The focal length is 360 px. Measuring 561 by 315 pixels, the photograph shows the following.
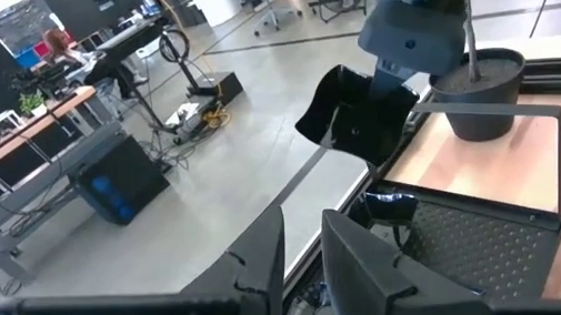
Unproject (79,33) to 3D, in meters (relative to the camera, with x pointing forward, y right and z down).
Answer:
(2.778, -1.583, -0.974)

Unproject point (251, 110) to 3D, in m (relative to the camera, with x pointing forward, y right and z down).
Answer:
(3.125, -0.253, -0.409)

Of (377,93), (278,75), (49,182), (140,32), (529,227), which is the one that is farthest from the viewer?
(278,75)

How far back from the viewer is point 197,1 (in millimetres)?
5166

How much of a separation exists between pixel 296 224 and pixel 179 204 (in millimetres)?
1017

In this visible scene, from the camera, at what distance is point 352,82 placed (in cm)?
34.6

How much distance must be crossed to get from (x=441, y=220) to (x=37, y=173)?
2823 mm

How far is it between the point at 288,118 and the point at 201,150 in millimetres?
773

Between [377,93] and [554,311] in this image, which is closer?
[554,311]

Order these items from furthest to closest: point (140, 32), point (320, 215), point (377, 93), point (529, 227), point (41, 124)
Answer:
point (140, 32)
point (41, 124)
point (320, 215)
point (529, 227)
point (377, 93)

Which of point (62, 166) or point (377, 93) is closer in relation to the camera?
point (377, 93)

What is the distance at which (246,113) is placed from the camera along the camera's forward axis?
3140mm

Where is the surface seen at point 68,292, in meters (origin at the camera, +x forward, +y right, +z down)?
(2.202, -1.334, 0.848)

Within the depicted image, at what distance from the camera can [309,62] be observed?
11.113ft

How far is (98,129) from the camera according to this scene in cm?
264.3

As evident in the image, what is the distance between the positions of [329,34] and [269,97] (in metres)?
1.062

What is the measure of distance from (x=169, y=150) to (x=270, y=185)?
139.0cm

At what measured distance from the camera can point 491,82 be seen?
48.3 centimetres

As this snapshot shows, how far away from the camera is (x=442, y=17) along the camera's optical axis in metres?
0.235

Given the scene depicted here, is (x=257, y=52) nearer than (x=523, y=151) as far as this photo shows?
No

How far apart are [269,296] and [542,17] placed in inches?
120.08

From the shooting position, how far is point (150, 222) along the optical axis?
2429mm

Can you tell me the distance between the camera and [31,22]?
3.375 m
